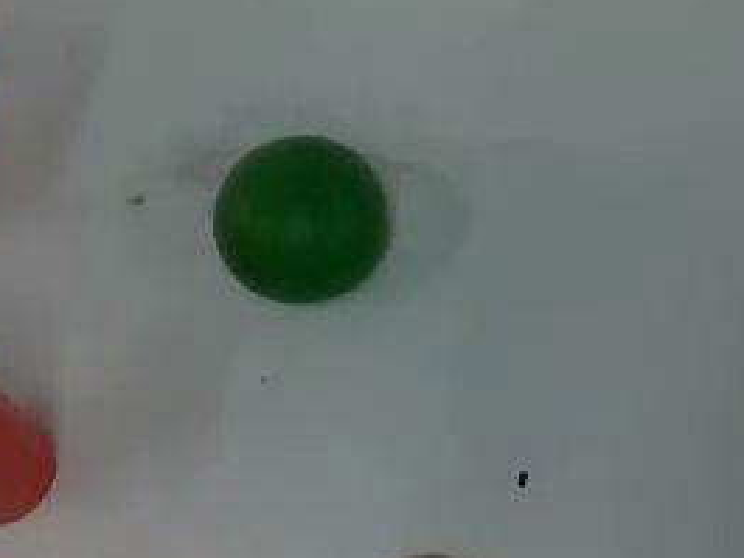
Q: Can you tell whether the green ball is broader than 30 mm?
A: Yes.
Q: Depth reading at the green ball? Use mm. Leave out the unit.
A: 421
